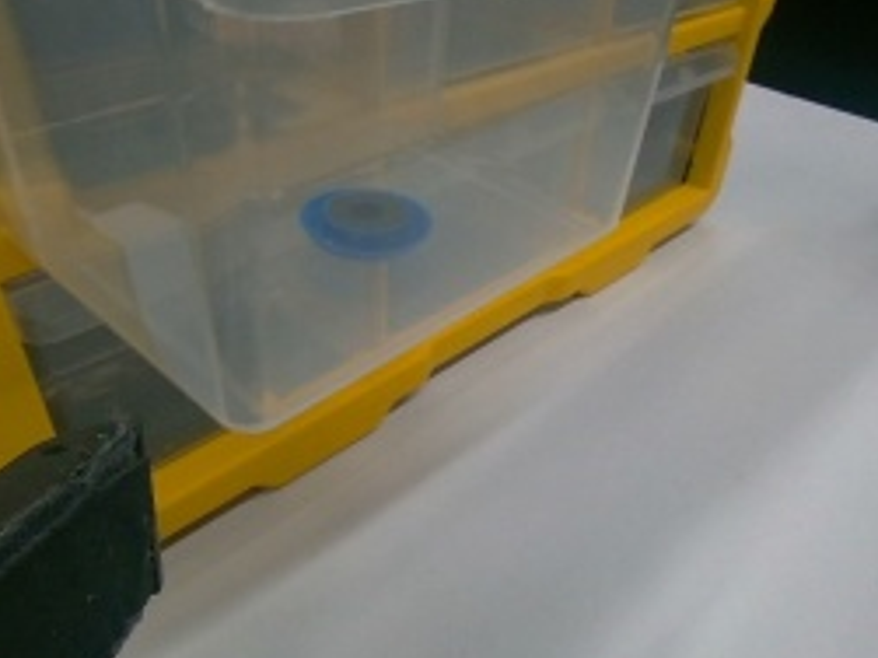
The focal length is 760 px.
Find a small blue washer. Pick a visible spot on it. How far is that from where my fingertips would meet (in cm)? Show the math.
Where the fingertips would meet: at (523, 446), depth: about 11.4 cm
Small blue washer: at (369, 225), depth: about 12.4 cm
Ahead = object depth - fingertip depth = 12.4 - 11.4 = 1.0 cm
Right of the fingertips: about -2.4 cm
Down from the fingertips: about -3.5 cm
Straight-line distance = sqrt(ahead^2 + right^2 + down^2) = sqrt(1.0^2 + (-2.4)^2 + (-3.5)^2) = 4.4 cm
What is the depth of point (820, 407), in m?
0.330
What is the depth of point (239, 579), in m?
0.246
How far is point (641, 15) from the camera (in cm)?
15.2
